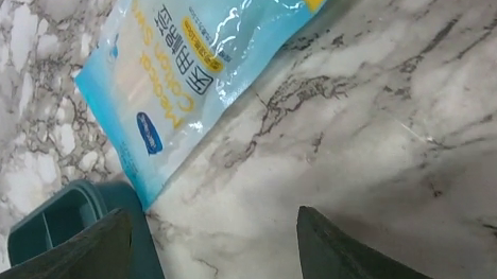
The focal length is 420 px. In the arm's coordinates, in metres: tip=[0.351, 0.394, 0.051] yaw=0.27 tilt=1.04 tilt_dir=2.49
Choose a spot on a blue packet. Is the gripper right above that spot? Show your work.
Blue packet: at (218, 23)
Spot straight below the gripper: (270, 205)
Gap right in the image ~ -0.010 m
Gap up in the image ~ 0.071 m
Image right, in the arm's axes = (cos(yaw), sin(yaw)) = (cos(0.27), sin(0.27)) = (0.964, 0.267)
Image up, in the arm's axes = (-sin(yaw), cos(yaw)) = (-0.267, 0.964)
Move = gap right * image right + gap up * image up = -0.010 * (0.964, 0.267) + 0.071 * (-0.267, 0.964) = (-0.029, 0.066) m
Goal = tip + move = (0.351, 0.394) + (-0.029, 0.066) = (0.322, 0.460) m
Distance to move = sqrt((-0.029)**2 + 0.066**2) = 0.072 m
Lined up (within 0.02 m)? 0.072 >= 0.02, so no
